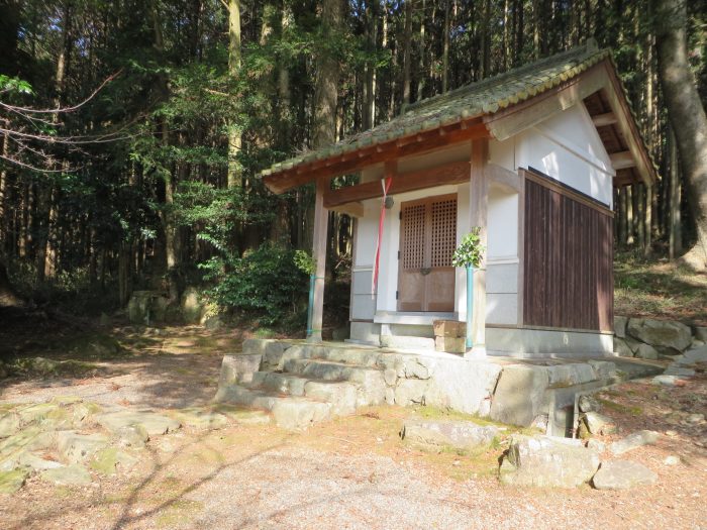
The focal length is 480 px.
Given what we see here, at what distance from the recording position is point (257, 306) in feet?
38.5

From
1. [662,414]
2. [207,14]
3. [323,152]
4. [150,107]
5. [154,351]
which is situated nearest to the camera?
[662,414]

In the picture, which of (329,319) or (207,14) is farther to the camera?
(207,14)

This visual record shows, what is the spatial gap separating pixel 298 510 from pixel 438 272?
4882mm

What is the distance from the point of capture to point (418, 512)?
2.96 meters

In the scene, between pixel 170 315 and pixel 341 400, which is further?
pixel 170 315

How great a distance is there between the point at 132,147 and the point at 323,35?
5616 millimetres

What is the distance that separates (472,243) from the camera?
5.35 meters

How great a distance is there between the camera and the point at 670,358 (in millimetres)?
8031

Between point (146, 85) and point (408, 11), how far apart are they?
8.21 meters

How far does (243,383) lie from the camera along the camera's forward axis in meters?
6.05

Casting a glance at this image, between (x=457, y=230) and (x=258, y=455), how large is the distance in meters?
4.35

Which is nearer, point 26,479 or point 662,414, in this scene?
point 26,479

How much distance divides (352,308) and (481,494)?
16.7ft

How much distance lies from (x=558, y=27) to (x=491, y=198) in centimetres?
1338

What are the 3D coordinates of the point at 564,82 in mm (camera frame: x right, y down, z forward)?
(2775, -2409, 6383)

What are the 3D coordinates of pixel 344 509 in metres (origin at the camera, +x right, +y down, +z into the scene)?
(-0.05, 1.50, 2.98)

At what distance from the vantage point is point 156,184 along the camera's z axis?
16.2 metres

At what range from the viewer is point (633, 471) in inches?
133

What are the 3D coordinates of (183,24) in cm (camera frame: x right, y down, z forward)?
(-629, -888, 1789)

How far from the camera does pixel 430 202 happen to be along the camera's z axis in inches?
298

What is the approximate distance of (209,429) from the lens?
4.60 metres

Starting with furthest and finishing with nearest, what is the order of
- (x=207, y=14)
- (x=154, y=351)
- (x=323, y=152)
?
(x=207, y=14) → (x=154, y=351) → (x=323, y=152)
